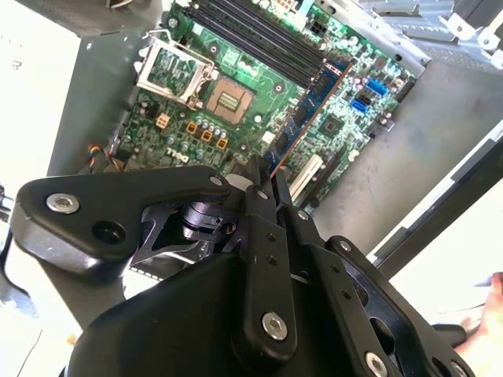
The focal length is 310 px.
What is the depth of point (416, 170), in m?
0.27
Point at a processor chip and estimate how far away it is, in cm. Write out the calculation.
Position in the image: (229, 101)
Edge pixels: (213, 91), (246, 110)
Apparent size = √((246 - 213)² + (110 - 91)²) = 38 px
Real size ≈ 4.0 cm
Distance = focal length × real size / apparent size = 310 × 4.0 / 38 = 32.6 cm
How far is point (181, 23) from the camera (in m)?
0.29
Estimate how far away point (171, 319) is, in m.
0.06
